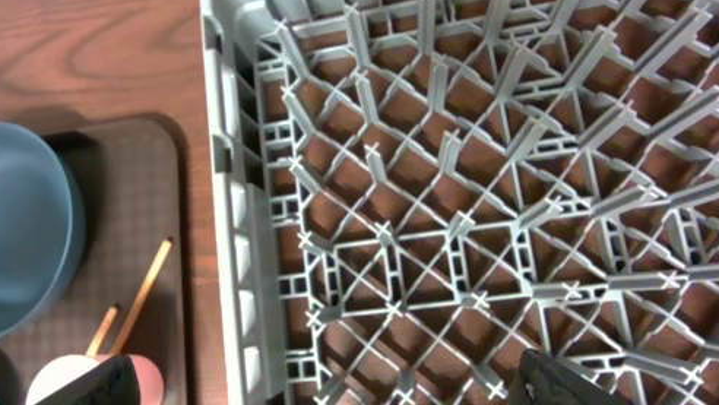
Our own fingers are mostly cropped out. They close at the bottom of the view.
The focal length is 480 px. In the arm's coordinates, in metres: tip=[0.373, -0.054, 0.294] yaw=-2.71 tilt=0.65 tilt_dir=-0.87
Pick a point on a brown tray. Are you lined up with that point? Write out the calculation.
Brown tray: pixel (119, 155)
Where the gripper would land, going straight down: (391, 335)
Offset right in the picture ≈ -0.257 m
Offset up in the picture ≈ 0.167 m
Picture right, in the arm's axes = (cos(yaw), sin(yaw)) = (cos(-2.71), sin(-2.71)) = (-0.908, -0.418)
Picture up, in the arm's axes = (-sin(yaw), cos(yaw)) = (0.418, -0.908)
Move = offset right × picture right + offset up × picture up = -0.257 × (-0.908, -0.418) + 0.167 × (0.418, -0.908) = (0.303, -0.044) m
Target = tip + move = (0.373, -0.054) + (0.303, -0.044) = (0.676, -0.098) m
Distance to move = √(0.303² + (-0.044)²) = 0.306 m
Lined up (within 0.02 m)? 0.306 ≥ 0.02, so no
